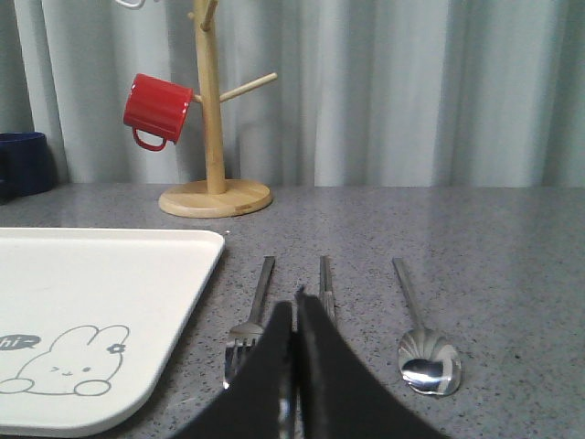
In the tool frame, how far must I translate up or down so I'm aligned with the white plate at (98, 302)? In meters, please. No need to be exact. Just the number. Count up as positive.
-0.12
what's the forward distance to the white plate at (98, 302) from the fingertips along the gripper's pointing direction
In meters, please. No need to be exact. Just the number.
0.21
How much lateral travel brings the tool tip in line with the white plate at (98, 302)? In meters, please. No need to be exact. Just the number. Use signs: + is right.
-0.15
